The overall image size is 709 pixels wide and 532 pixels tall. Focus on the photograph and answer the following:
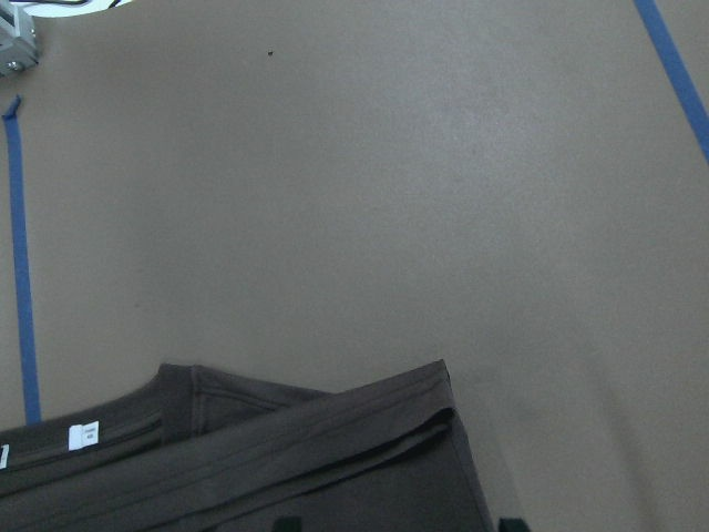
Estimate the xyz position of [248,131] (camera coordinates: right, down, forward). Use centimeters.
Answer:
(-6.6, -8.2, 31.7)

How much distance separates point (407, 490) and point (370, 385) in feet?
0.17

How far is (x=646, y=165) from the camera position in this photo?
0.27m

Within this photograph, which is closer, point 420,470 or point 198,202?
point 420,470

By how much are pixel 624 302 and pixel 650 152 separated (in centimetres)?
8.2

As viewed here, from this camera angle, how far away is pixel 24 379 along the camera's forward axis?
0.994 ft

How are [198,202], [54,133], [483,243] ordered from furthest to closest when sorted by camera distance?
1. [54,133]
2. [198,202]
3. [483,243]

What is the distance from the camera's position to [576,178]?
273 mm

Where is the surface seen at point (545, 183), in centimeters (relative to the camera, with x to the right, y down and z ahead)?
(10.2, -4.4, 27.6)

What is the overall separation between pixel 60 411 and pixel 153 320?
7.4 centimetres

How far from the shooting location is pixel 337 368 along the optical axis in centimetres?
27.2

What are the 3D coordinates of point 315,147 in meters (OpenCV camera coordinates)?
(-0.024, -0.070, 0.306)

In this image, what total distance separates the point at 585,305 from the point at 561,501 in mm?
94

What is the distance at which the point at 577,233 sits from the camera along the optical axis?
26.6 cm

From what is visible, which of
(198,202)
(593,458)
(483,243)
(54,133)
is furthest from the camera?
(54,133)

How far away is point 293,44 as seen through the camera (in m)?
0.33

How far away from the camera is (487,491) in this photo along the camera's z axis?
0.24m

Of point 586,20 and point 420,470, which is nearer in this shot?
point 420,470

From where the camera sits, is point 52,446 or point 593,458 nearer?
point 593,458

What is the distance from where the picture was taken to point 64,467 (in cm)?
28.6

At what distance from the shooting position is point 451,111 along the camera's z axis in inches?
11.66

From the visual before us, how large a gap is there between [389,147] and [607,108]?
0.12 metres

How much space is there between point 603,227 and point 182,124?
0.26 meters
